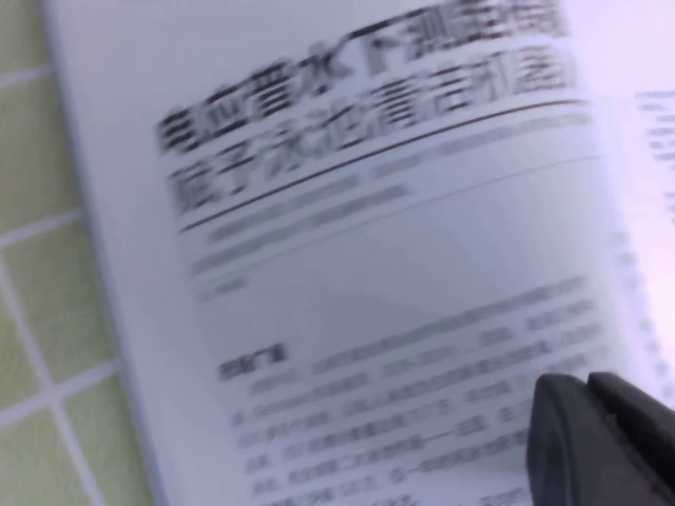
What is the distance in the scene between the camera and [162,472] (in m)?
0.18

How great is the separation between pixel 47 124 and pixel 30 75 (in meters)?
0.02

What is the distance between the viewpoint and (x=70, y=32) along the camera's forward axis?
7.72 inches

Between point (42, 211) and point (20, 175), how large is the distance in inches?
0.51

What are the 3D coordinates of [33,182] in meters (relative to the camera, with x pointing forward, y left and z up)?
(0.193, 0.090, 0.024)

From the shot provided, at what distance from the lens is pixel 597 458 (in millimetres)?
82

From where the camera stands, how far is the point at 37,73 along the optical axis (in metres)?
0.20

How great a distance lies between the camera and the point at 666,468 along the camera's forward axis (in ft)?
0.28

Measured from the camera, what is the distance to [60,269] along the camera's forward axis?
189mm

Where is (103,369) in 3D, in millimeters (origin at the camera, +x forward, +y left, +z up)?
(184, 66, -31)

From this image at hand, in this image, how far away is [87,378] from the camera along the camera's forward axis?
18.2 centimetres

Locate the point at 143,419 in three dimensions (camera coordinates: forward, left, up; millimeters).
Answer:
(180, 53, -44)

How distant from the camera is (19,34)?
20.4 cm

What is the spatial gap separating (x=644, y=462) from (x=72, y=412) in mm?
149

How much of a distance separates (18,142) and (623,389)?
0.18 meters

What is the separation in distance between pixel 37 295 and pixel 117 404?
0.04m

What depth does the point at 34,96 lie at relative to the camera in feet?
0.66
